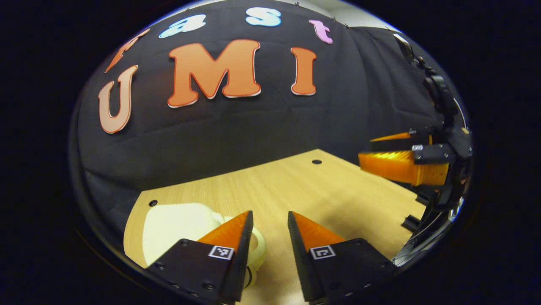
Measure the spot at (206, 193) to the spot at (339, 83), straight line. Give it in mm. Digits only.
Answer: 959
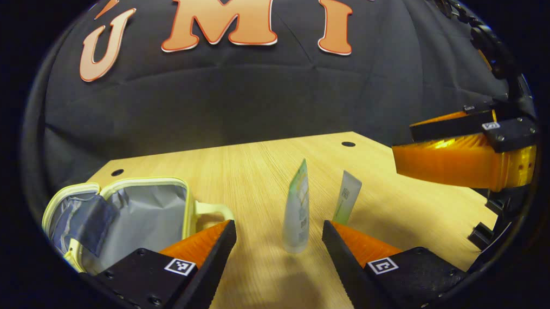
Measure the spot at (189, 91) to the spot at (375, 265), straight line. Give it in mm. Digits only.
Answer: 631
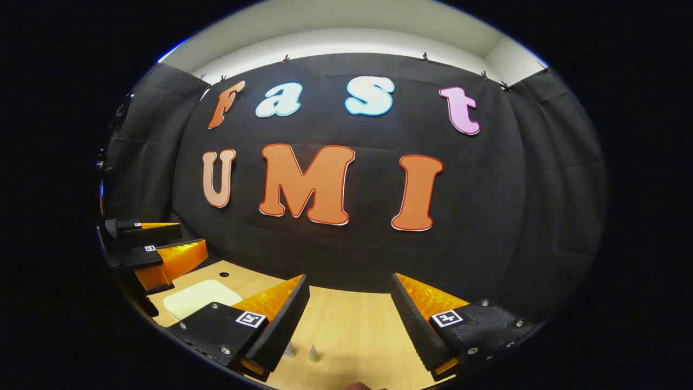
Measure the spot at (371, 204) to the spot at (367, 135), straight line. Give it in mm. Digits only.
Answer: 258
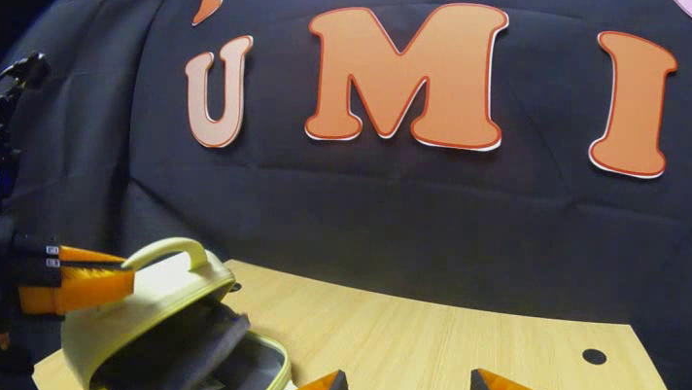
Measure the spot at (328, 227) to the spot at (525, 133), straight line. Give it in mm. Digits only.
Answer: 420
